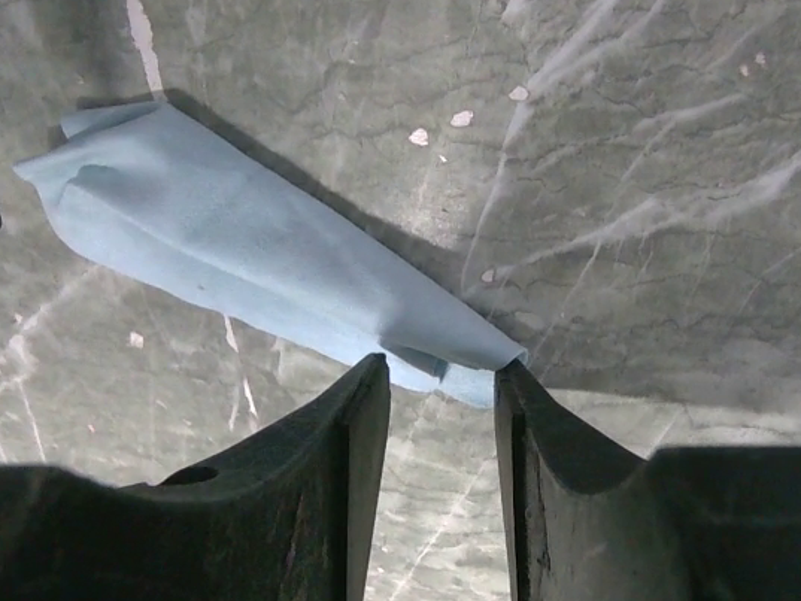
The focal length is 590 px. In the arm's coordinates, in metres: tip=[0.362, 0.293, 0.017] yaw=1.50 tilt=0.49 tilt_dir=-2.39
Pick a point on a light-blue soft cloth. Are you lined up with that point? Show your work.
Light-blue soft cloth: pixel (146, 194)
Where the gripper would land: (452, 361)
Error right in the image ≈ -0.077 m
Error up in the image ≈ 0.039 m
Image right, in the arm's axes = (cos(yaw), sin(yaw)) = (cos(1.50), sin(1.50)) = (0.071, 0.997)
Image up, in the arm's axes = (-sin(yaw), cos(yaw)) = (-0.997, 0.071)
Move = error right × image right + error up × image up = -0.077 × (0.071, 0.997) + 0.039 × (-0.997, 0.071) = (-0.044, -0.074) m
Target = tip + move = (0.362, 0.293) + (-0.044, -0.074) = (0.318, 0.219) m
Distance to move = √((-0.044)² + (-0.074)²) = 0.086 m
Lined up (within 0.02 m)? 0.086 ≥ 0.02, so no
